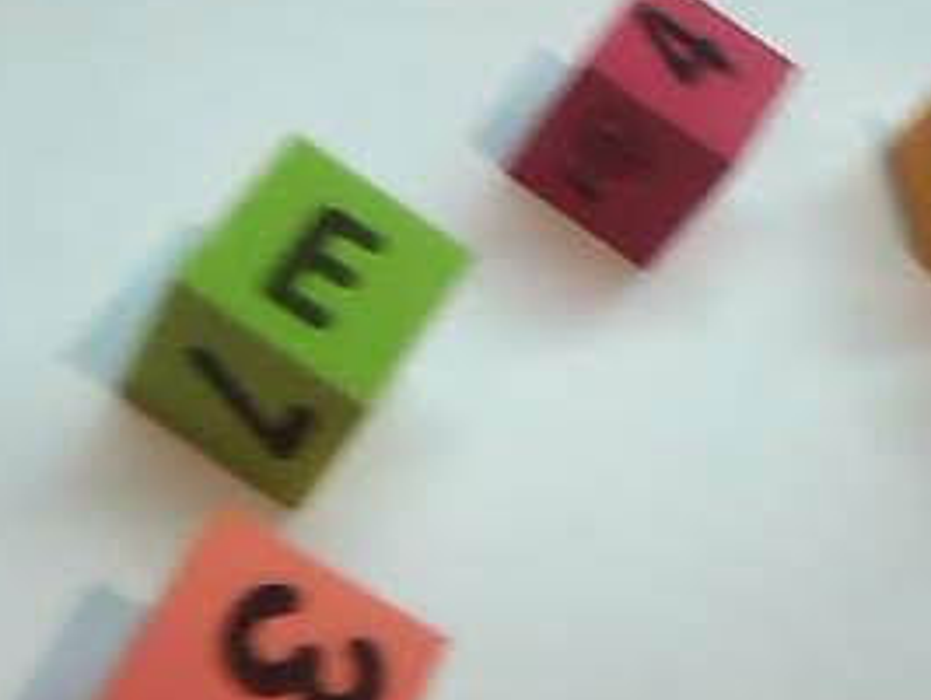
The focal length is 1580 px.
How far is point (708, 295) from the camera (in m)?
0.445
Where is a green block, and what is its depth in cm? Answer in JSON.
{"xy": [299, 306], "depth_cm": 33.0}
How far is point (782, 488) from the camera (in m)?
0.414
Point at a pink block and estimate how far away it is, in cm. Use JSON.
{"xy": [663, 106], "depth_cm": 40.8}
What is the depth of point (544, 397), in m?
0.402
